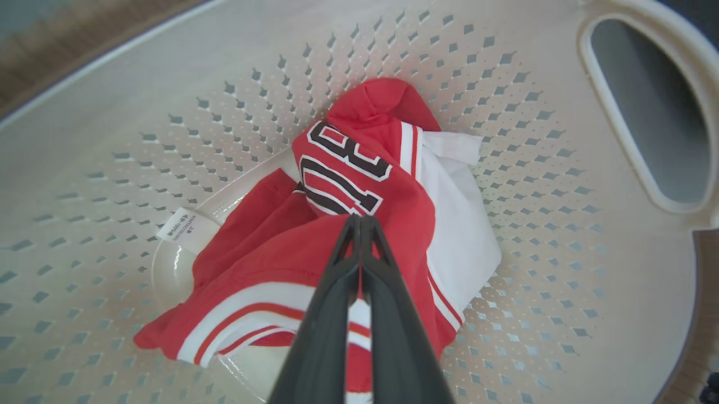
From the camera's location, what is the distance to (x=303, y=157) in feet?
0.56

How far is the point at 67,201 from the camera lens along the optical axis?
121 millimetres

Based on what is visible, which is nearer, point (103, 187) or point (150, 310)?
point (103, 187)

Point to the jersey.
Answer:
(371, 169)

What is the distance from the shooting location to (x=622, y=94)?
0.411 feet

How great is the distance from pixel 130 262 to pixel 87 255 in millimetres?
40

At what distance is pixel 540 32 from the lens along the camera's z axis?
0.431 feet

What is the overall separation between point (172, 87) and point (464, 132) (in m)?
0.19

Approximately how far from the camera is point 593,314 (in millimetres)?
145

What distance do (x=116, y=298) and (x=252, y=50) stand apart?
0.17 meters

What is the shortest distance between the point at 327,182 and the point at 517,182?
0.452ft

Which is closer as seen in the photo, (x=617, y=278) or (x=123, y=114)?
(x=123, y=114)

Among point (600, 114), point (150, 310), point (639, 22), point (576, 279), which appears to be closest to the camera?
point (639, 22)

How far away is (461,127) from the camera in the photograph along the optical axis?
0.678ft

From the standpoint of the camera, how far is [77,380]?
0.12m

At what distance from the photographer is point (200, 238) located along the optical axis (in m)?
0.21

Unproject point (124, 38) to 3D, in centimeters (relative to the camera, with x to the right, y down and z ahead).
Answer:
(-8.4, -6.3, 8.9)

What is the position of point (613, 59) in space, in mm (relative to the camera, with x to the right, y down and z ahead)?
(118, -74, 119)
